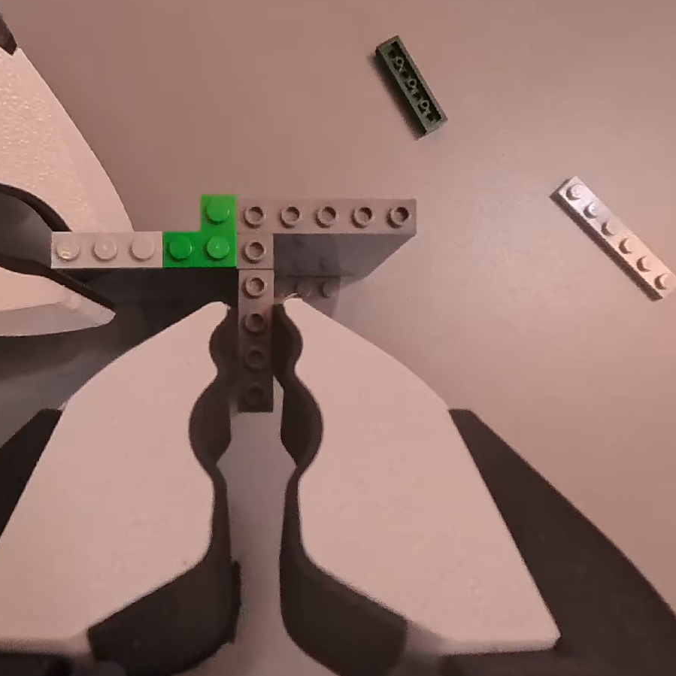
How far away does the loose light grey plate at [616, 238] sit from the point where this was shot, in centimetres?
~21.1 centimetres

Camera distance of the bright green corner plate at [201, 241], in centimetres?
~13.0 centimetres

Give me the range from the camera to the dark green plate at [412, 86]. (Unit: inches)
~8.0 inches

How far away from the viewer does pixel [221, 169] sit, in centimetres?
~19.5 centimetres

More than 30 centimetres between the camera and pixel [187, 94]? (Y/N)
N

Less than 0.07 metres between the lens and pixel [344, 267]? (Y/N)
N

